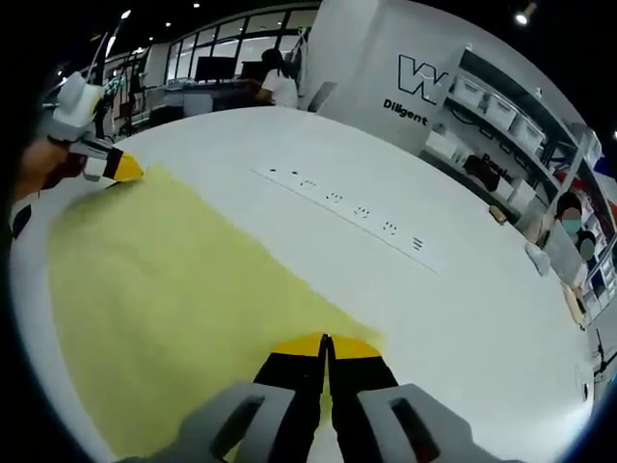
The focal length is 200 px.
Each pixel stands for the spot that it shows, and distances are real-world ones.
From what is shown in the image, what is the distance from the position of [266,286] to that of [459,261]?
0.262 metres

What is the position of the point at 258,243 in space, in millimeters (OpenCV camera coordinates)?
(-53, 2, 175)

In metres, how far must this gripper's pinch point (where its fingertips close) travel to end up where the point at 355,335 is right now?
0.021

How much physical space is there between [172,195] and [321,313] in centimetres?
20.8

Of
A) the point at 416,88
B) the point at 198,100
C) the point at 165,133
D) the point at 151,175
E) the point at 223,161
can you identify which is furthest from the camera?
the point at 416,88

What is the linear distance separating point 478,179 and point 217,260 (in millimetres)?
1964

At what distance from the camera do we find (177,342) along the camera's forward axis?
0.094 meters

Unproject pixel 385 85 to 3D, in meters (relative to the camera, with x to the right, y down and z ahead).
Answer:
(0.746, -1.769, 1.724)

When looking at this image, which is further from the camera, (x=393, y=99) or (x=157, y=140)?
(x=393, y=99)

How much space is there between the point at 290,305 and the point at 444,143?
6.062ft

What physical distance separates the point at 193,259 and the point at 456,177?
2243 mm

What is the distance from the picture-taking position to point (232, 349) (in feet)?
0.345

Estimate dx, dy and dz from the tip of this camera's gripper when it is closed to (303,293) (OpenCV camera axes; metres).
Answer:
(-0.024, -0.015, 0.023)

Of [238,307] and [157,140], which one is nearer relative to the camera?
[238,307]

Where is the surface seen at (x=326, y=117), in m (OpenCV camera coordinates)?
(0.086, -1.536, 2.191)

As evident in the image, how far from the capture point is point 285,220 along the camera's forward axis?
214 mm

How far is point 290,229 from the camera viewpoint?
206mm

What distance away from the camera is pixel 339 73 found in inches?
67.03

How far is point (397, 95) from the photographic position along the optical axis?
5.703 feet

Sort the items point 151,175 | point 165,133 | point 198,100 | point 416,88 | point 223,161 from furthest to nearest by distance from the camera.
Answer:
point 416,88
point 198,100
point 165,133
point 223,161
point 151,175

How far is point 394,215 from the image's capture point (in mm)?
282

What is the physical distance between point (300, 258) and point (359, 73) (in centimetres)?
246.4

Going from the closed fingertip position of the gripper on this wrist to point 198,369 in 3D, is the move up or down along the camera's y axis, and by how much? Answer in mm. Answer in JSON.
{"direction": "down", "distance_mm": 21}

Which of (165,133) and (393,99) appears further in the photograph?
(393,99)

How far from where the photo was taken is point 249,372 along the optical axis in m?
0.098

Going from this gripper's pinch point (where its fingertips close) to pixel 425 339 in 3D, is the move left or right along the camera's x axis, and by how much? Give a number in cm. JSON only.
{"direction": "right", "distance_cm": 8.2}

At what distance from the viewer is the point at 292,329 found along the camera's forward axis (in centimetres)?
12.7
